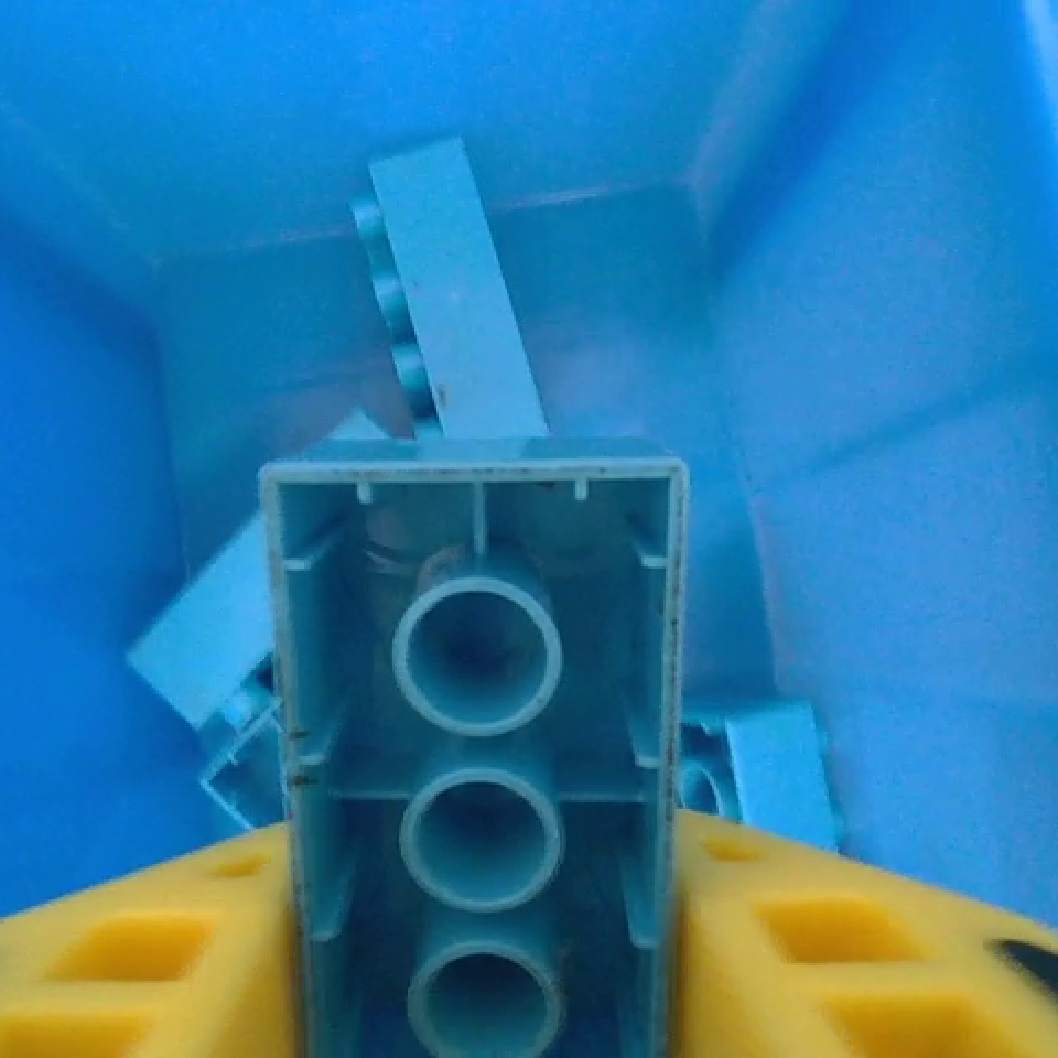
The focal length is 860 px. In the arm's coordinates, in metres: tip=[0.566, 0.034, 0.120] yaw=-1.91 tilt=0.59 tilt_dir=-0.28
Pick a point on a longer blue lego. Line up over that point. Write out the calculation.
Longer blue lego: pixel (543, 935)
Spot straight below the gripper: (484, 855)
Error right in the image ≈ 0.005 m
Error up in the image ≈ -0.002 m
Image right, in the arm's axes = (cos(yaw), sin(yaw)) = (cos(-1.91), sin(-1.91)) = (-0.333, -0.943)
Image up, in the arm's axes = (-sin(yaw), cos(yaw)) = (0.943, -0.333)
Move = error right · image right + error up · image up = 0.005 · (-0.333, -0.943) + (-0.002) · (0.943, -0.333) = (-0.004, -0.004) m
New position = tip + move = (0.566, 0.034) + (-0.004, -0.004) = (0.562, 0.030) m
Distance to move = √((-0.004)² + (-0.004)²) = 0.006 m
Lined up already (within 0.02 m)? 0.006 < 0.02, so yes
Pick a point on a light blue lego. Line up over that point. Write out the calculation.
Light blue lego: pixel (439, 287)
Spot straight below the gripper: (484, 855)
Error right in the image ≈ -0.009 m
Error up in the image ≈ 0.090 m
Image right, in the arm's axes = (cos(yaw), sin(yaw)) = (cos(-1.91), sin(-1.91)) = (-0.333, -0.943)
Image up, in the arm's axes = (-sin(yaw), cos(yaw)) = (0.943, -0.333)
Move = error right · image right + error up · image up = -0.009 · (-0.333, -0.943) + 0.090 · (0.943, -0.333) = (0.088, -0.021) m
New position = tip + move = (0.566, 0.034) + (0.088, -0.021) = (0.654, 0.013) m
Distance to move = √(0.088² + (-0.021)²) = 0.090 m
Lined up already (within 0.02 m)? 0.090 ≥ 0.02, so no
